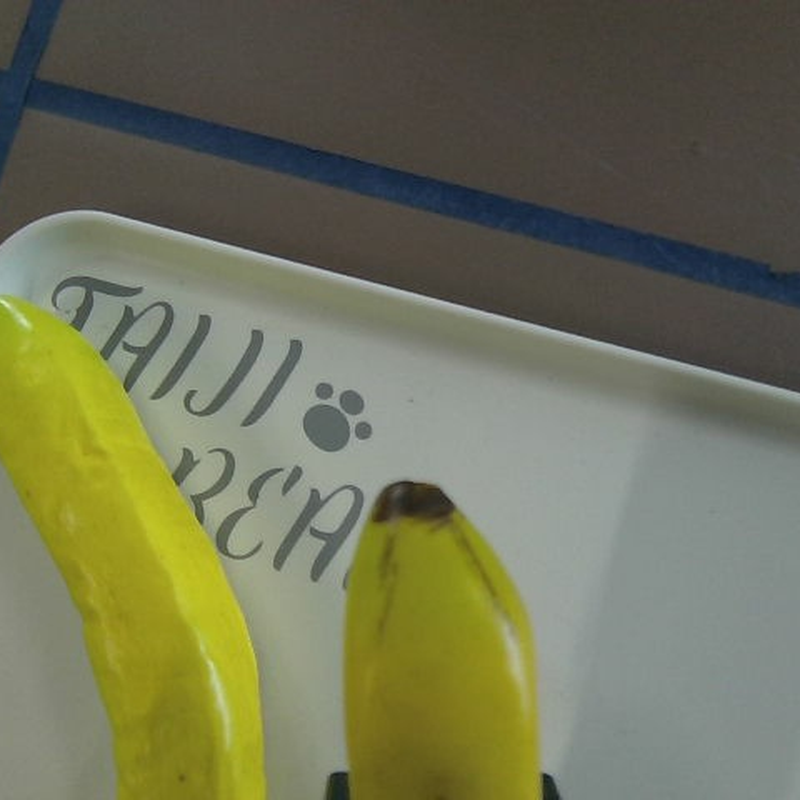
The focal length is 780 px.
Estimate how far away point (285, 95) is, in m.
0.235
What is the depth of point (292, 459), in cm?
22.1
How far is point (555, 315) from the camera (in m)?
0.220
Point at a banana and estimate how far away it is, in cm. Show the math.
Location: (170, 650)
Edge pixels: (60, 571), (196, 523)
Size in the image = √((196 - 60)² + (571 - 523)²) = 144 px
Actual size ≈ 3.5 cm
Distance from the camera = focal length · actual size / size in the image = 780 · 3.5 / 144 = 19.0 cm
